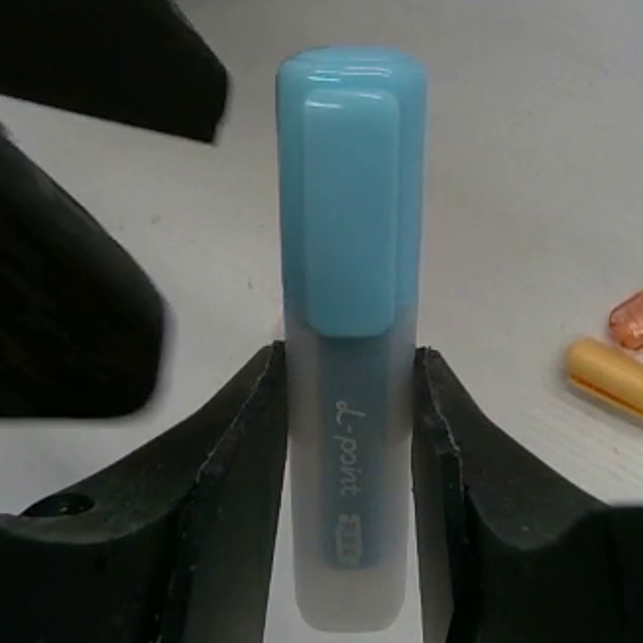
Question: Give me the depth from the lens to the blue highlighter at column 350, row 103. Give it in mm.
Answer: It's roughly 115 millimeters from the lens.

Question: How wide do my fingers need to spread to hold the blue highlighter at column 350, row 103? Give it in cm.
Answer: Maybe 2.2 centimeters.

